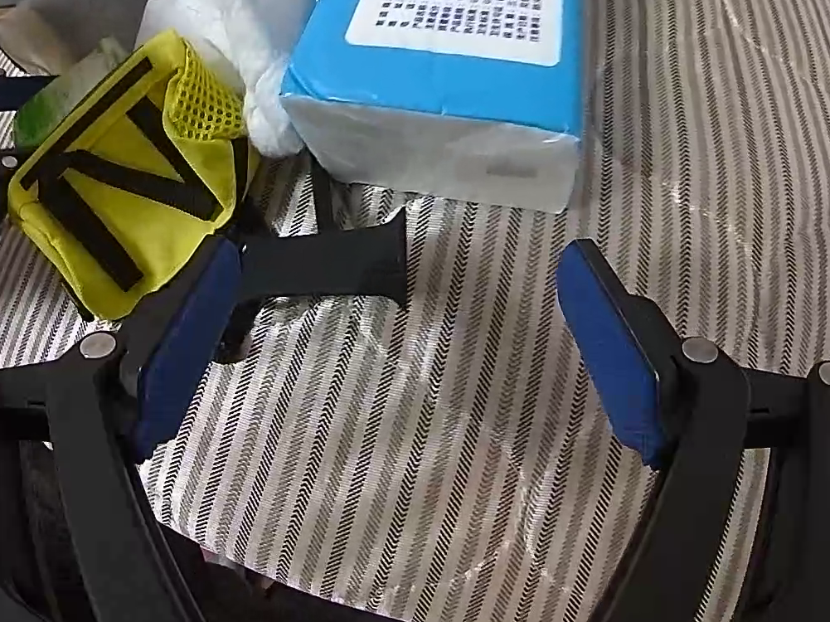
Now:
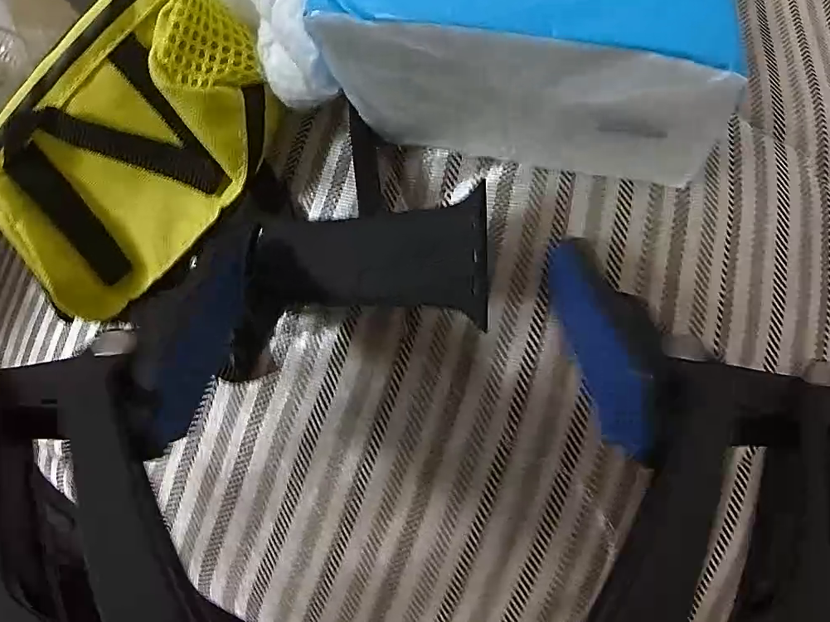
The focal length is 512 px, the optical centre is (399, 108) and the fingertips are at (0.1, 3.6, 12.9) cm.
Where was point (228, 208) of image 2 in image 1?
[220, 229]
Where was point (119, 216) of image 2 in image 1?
[133, 236]
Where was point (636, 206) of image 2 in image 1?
[523, 227]
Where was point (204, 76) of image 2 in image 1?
[204, 132]
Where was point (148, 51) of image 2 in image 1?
[160, 111]
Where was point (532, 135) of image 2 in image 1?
[442, 177]
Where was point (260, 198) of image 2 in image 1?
[243, 221]
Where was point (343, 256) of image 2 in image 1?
[307, 260]
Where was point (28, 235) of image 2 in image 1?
[62, 250]
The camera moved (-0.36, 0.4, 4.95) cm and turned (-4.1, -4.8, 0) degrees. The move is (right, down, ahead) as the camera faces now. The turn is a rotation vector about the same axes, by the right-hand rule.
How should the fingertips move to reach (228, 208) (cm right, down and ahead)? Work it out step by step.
In image 1: (220, 229)
Lens distortion: too large to triangulate
Depth ≈ 13.7 cm
Right of the camera ≈ -4.8 cm
Down from the camera ≈ 2.8 cm
From the fingertips = (right, down, depth) - fingertips = (-4.8, 2.8, 13.7) - (0.1, 3.6, 12.9) = (-4.9, -0.8, 0.8) cm
Between the fingers? maybe
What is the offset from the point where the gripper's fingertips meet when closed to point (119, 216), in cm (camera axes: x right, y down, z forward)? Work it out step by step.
In image 1: (133, 236)
Lens distortion: too large to triangulate
Depth ≈ 13.3 cm
Right of the camera ≈ -8.3 cm
Down from the camera ≈ 3.2 cm
From the fingertips = (right, down, depth) - fingertips = (-8.3, 3.2, 13.3) - (0.1, 3.6, 12.9) = (-8.4, -0.4, 0.4) cm
Between the fingers? no
